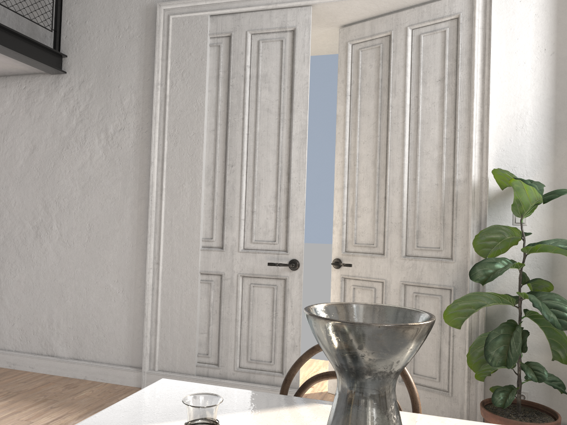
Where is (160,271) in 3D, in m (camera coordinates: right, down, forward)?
(-0.93, 0.44, 3.71)

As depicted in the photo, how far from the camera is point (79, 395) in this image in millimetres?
3501

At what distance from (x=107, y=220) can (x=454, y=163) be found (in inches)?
103

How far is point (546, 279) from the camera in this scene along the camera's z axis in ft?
9.71

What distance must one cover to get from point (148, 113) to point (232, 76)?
73 centimetres

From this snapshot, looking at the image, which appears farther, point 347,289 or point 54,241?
point 54,241

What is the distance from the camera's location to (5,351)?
13.5 feet

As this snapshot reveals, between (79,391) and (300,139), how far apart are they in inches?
95.8

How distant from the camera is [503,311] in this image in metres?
3.02

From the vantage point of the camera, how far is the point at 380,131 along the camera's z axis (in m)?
3.57

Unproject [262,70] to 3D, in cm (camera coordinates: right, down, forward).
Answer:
(-16, -103, 360)

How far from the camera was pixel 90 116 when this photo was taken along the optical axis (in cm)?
397

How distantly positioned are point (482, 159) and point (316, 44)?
6.12 feet

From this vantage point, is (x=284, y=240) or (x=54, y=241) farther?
(x=54, y=241)

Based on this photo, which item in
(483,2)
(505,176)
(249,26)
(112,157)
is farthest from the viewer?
(112,157)

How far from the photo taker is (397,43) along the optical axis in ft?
11.5

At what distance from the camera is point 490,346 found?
8.35 feet

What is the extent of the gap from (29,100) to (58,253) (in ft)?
4.32

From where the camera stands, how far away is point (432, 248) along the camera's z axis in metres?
3.28

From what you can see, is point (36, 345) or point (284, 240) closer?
point (284, 240)

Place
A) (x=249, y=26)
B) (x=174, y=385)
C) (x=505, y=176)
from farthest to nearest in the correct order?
(x=249, y=26)
(x=505, y=176)
(x=174, y=385)

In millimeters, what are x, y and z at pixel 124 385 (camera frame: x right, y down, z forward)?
(-1211, 1319, 3738)

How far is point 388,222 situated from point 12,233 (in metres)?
3.11
